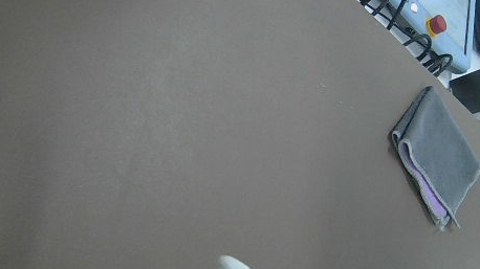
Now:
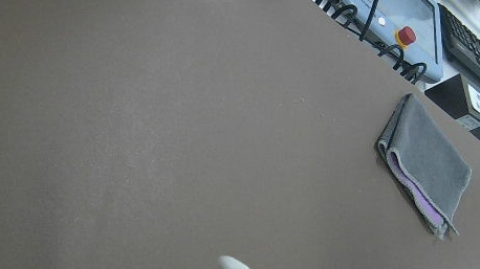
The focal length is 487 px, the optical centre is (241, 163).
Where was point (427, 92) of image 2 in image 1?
[451, 83]
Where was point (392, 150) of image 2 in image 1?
[404, 141]
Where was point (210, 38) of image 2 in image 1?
[240, 20]
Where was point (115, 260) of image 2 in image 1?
[135, 222]
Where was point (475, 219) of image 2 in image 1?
[478, 214]
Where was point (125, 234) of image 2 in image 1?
[145, 200]
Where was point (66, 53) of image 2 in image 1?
[105, 28]
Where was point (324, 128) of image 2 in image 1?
[341, 114]
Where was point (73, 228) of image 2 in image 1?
[101, 191]
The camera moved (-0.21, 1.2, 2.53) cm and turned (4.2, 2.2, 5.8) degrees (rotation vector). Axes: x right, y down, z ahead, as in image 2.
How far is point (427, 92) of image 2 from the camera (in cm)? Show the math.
Same point in image 1: (451, 83)
Lens distortion: small
Corrected for the turn = (451, 83) rotated by (-4.2, -2.2, -5.8) degrees = (420, 101)
Disparity in y = 101 - 92 = 9 px, too small to triangulate
Depth by eye ~ 86.7 cm
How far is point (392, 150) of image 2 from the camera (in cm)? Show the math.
Same point in image 1: (404, 141)
Lens distortion: small
Corrected for the turn = (404, 141) rotated by (-4.2, -2.2, -5.8) degrees = (382, 162)
Disparity in y = 162 - 150 = 12 px
Pixels from centre = 162 - 163 = -1 px
Depth = (focal length * move down - pixels from centre * move ahead) / disparity = (487 * 1.2 - (-1) * 2.53) / 12 = (584.4 - (-2.53)) / 12 = 586.93 / 12 = 48.9 cm
